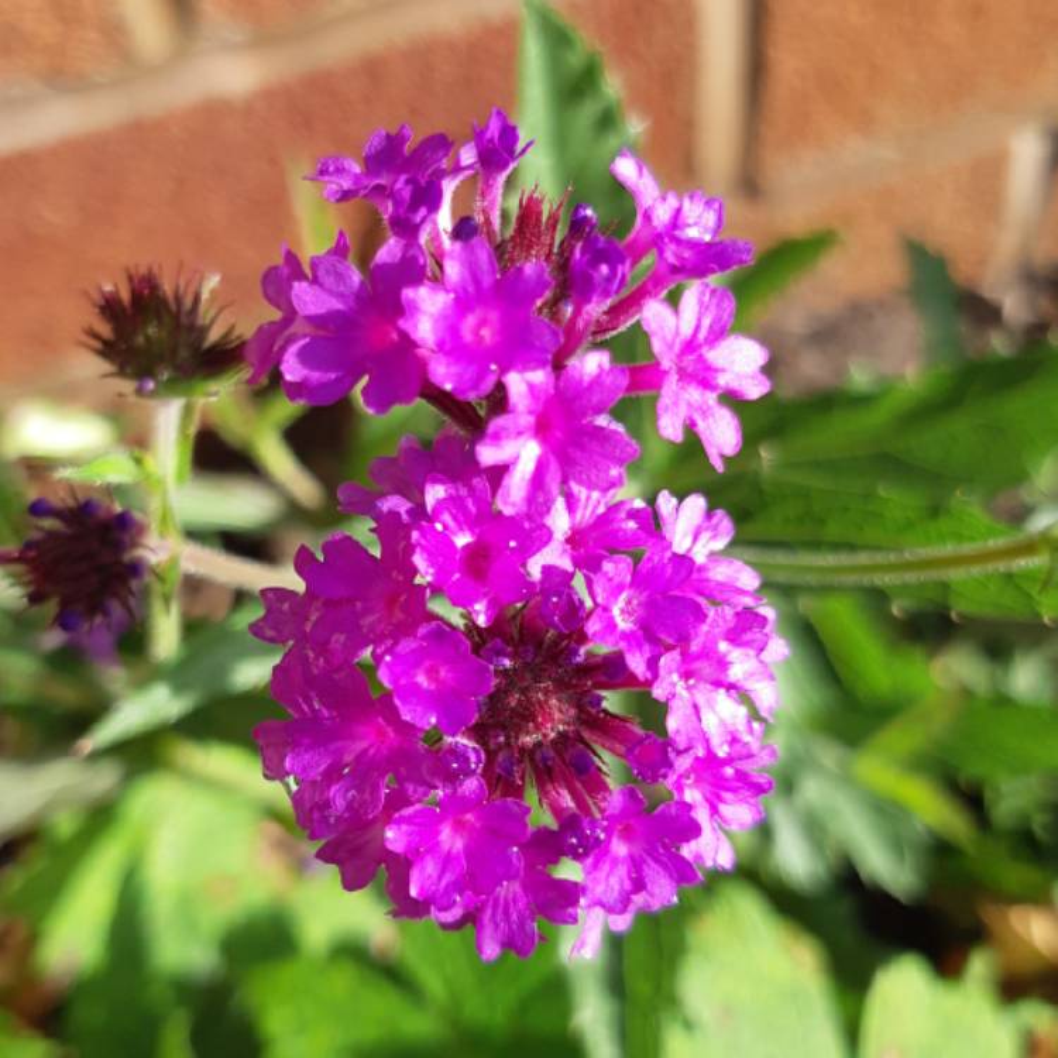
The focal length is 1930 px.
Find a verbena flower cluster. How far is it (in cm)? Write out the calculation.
Location: (522, 555)
Endpoints: (494, 117), (536, 943)
Size in pixels = √((536 - 494)² + (943 - 117)²) = 827 px
Physical size ≈ 6.6 cm
Depth = focal length × physical size / size in pixels = 1930 × 6.6 / 827 = 15.4 cm
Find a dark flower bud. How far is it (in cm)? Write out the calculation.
Location: (160, 333)
Endpoints: (96, 312), (240, 359)
Size in pixels = √((240 - 96)² + (359 - 312)²) = 151 px
Physical size ≈ 1.4 cm
Depth = focal length × physical size / size in pixels = 1930 × 1.4 / 151 = 17.9 cm
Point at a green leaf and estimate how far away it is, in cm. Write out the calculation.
Location: (189, 682)
Endpoints: (85, 744), (268, 643)
Size in pixels = √((268 - 85)² + (744 - 643)²) = 209 px
Physical size ≈ 2.0 cm
Depth = focal length × physical size / size in pixels = 1930 × 2.0 / 209 = 18.5 cm
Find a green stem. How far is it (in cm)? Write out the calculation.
Location: (167, 521)
Endpoints: (161, 659), (175, 397)
Size in pixels = √((175 - 161)² + (659 - 397)²) = 262 px
Physical size ≈ 2.4 cm
Depth = focal length × physical size / size in pixels = 1930 × 2.4 / 262 = 17.7 cm
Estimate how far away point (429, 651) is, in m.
0.15
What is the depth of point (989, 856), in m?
0.25
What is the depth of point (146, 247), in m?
0.25
